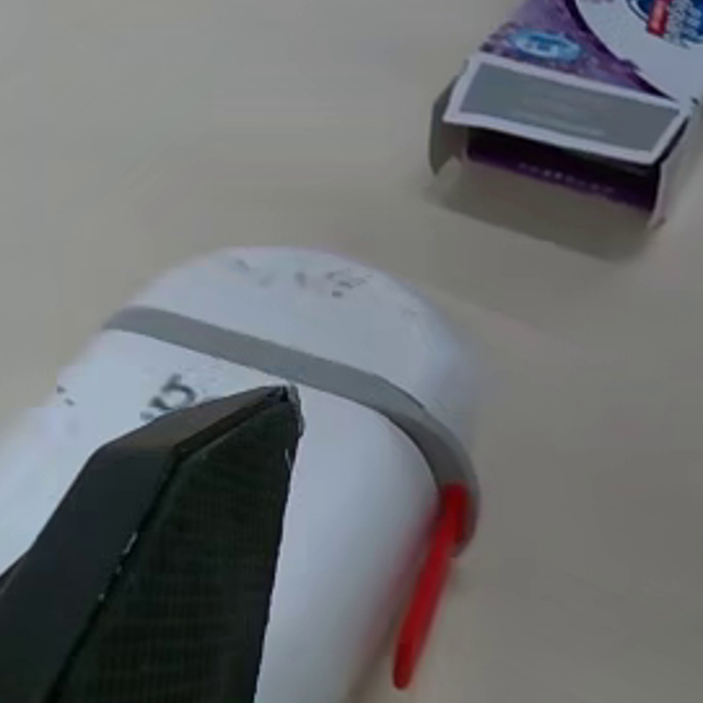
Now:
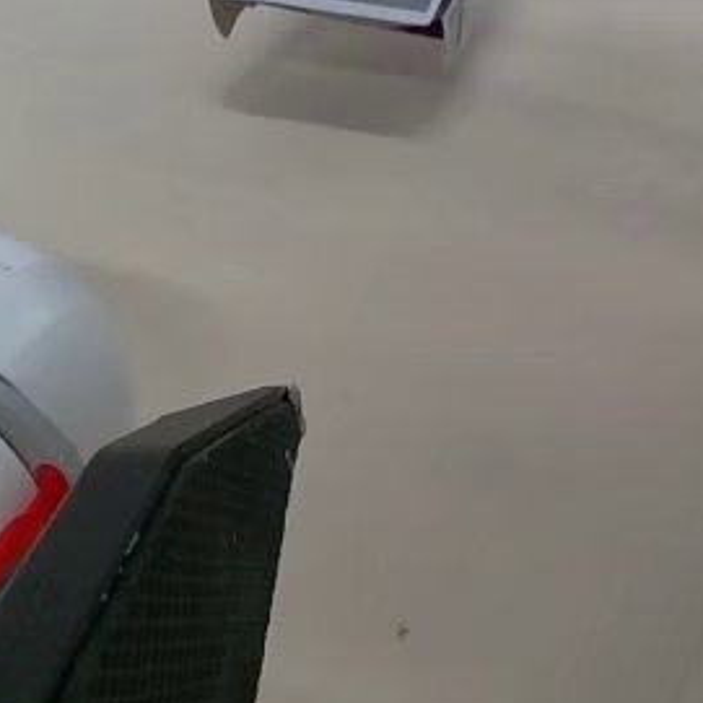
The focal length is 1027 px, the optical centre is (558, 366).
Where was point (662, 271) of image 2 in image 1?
out of view
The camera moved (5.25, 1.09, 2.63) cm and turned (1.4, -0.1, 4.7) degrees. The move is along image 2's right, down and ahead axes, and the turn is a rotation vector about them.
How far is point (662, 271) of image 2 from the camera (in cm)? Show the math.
Same point in image 1: out of view, so can't triangulate
Estimated depth ≈ 21.2 cm
